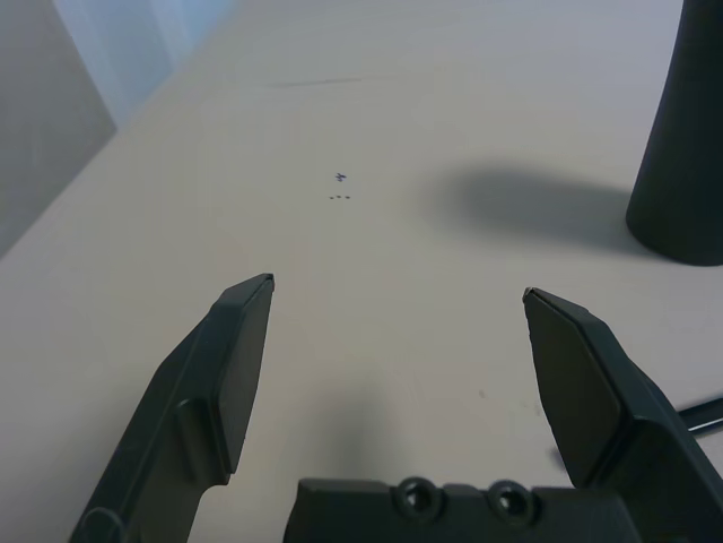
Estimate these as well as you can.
which one closer to camera, pixel (8, 315) or pixel (40, 375)?
a. pixel (40, 375)
b. pixel (8, 315)
a.
How far away from the viewer does pixel (624, 388) sit?
a. 1.6 inches
b. 2.3 inches
c. 3.2 inches
d. 1.2 inches
c.
How far back from the lens is pixel (329, 249)?
a. 5.4 inches
b. 2.7 inches
c. 11.1 inches
c.
Pixel (541, 272) is how far from the camera?
a. 61.2 inches
b. 9.5 inches
c. 32.9 inches
d. 17.7 inches
b.
I want to know how far pixel (401, 377) is from pixel (382, 268).
a. 3.0 inches
b. 2.0 inches
a.
What depth does the camera see pixel (401, 377) at?
a. 17.2 inches
b. 77.3 inches
c. 8.1 inches
d. 36.5 inches
c.
Along the viewing direction, how far away is pixel (382, 268)?
a. 20.1 inches
b. 10.3 inches
b.
Next, the distance between pixel (40, 375) and pixel (624, 388).
a. 10.4 inches
b. 5.2 inches
a.
